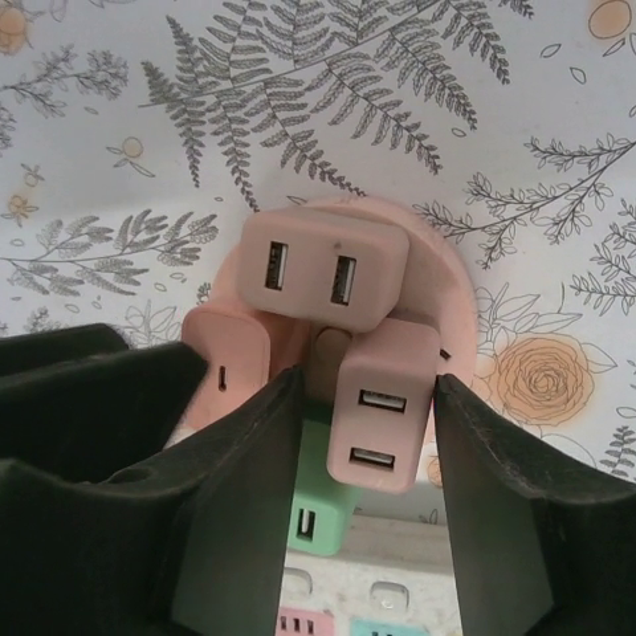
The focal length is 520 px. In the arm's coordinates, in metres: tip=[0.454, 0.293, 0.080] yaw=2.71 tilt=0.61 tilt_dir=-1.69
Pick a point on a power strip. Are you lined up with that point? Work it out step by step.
Power strip: pixel (387, 586)
Going straight down, the gripper lands at: (367, 382)
Gap right in the picture ≈ -0.001 m
Gap up in the picture ≈ -0.108 m
Picture right, in the arm's axes = (cos(yaw), sin(yaw)) = (cos(2.71), sin(2.71)) = (-0.908, 0.418)
Picture up, in the arm's axes = (-sin(yaw), cos(yaw)) = (-0.418, -0.908)
Move = gap right × picture right + gap up × picture up = -0.001 × (-0.908, 0.418) + (-0.108) × (-0.418, -0.908) = (0.046, 0.098) m
Target = tip + move = (0.454, 0.293) + (0.046, 0.098) = (0.500, 0.391) m
Length of the move = √(0.046² + 0.098²) = 0.108 m
Lined up (within 0.02 m)? 0.108 ≥ 0.02, so no
